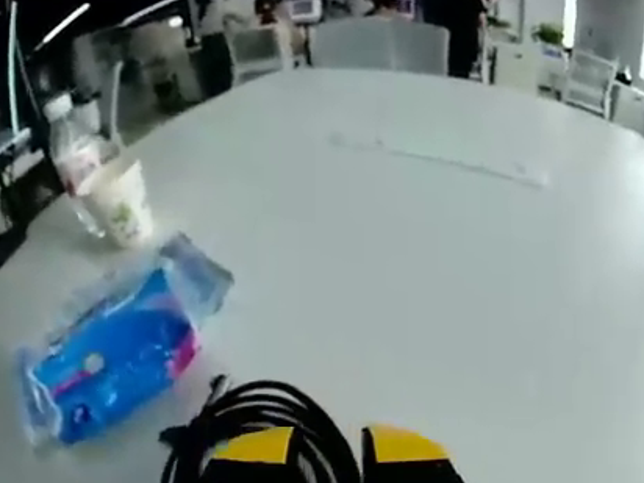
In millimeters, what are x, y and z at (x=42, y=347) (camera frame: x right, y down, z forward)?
(-245, 84, 203)

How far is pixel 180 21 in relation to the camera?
318.9 centimetres

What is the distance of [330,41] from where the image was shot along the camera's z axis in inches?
38.49

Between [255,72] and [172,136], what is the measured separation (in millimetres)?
2134

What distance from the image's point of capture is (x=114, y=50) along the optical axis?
3.33 meters

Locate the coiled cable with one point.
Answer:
(341,465)

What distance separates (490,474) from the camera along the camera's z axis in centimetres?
13.0

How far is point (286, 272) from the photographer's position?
26.5cm

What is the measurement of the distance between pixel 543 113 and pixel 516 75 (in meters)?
2.29

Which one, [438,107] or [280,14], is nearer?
[438,107]

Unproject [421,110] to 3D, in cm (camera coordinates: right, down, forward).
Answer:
(18.2, -24.7, 56.4)

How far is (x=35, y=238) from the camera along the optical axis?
373 mm

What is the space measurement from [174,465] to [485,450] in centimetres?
17.7

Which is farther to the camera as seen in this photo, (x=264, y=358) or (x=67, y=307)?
(x=67, y=307)

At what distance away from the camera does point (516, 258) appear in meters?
0.26

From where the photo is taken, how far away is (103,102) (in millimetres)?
1271

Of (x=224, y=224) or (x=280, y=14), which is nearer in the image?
(x=224, y=224)

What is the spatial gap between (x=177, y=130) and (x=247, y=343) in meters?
0.56
